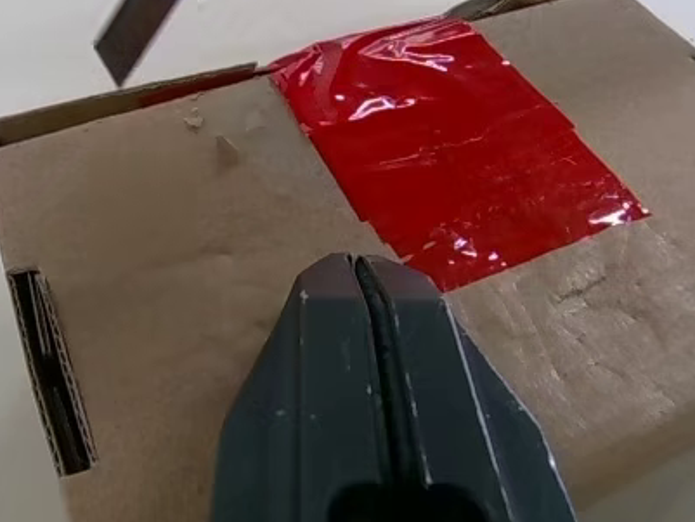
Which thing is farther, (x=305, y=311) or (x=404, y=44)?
(x=404, y=44)

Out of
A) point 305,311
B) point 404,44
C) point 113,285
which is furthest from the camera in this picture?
point 404,44

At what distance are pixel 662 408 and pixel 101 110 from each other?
10.7 centimetres

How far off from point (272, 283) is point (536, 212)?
4.8cm

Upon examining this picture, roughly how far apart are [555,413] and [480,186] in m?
0.042

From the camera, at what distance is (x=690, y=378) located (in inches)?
4.11

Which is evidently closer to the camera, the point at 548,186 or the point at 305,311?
the point at 305,311

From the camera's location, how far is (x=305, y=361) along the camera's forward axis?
65 millimetres

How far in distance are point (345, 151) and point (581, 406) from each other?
0.058 meters

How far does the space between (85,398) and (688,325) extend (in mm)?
92

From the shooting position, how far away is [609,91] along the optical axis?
14.3 cm

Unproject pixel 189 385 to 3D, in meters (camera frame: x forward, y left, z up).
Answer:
(0.093, 0.022, -0.017)

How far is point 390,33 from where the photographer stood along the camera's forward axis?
14.7 cm

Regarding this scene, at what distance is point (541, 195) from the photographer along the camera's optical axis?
0.122 meters

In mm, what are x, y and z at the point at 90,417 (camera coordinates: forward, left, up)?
(89, 34, -21)

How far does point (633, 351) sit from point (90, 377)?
80 mm

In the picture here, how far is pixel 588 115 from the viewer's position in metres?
0.138

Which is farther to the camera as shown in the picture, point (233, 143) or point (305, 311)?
point (233, 143)

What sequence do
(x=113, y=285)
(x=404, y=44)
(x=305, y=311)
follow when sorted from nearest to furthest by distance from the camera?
(x=305, y=311), (x=113, y=285), (x=404, y=44)

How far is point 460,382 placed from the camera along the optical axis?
65mm

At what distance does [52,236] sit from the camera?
0.105m

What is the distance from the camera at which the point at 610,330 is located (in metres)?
0.108

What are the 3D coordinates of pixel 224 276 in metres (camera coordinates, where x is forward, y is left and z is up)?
(0.105, 0.019, -0.002)
